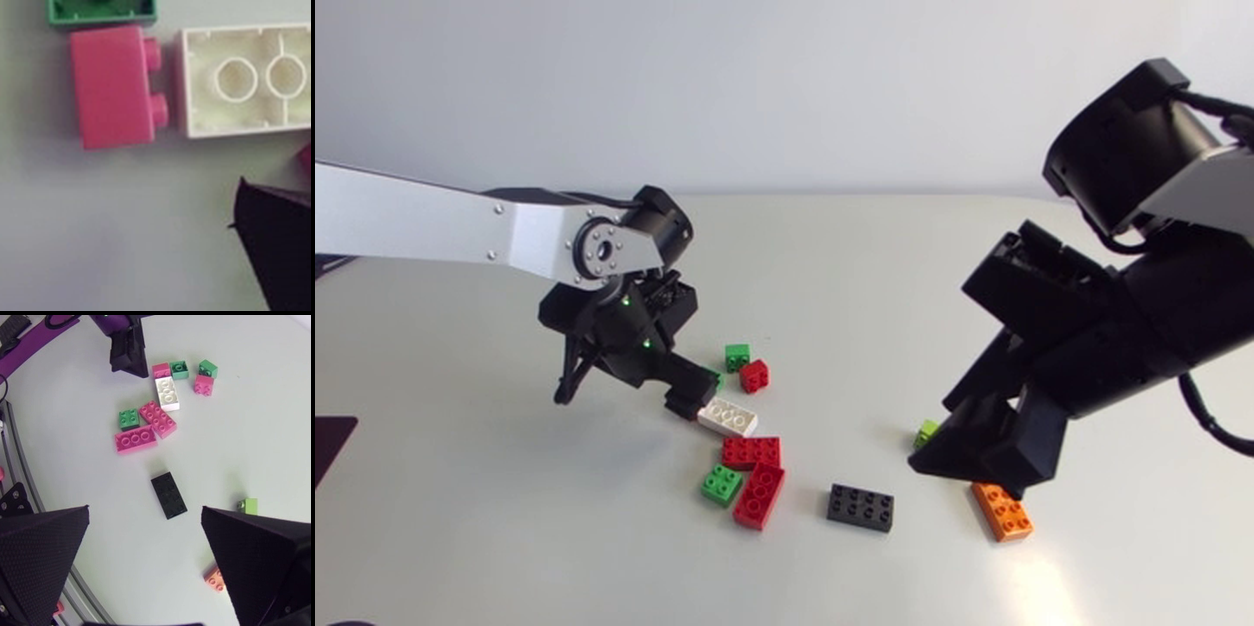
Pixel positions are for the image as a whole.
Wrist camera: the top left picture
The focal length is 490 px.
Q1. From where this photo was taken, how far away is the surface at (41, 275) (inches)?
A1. 6.4

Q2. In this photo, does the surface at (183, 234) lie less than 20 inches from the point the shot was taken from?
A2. yes

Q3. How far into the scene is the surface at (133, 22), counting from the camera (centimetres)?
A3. 13.4

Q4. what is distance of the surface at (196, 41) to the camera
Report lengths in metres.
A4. 0.138

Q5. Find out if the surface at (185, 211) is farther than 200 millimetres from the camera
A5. no

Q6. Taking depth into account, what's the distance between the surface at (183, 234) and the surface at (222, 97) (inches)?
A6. 2.0

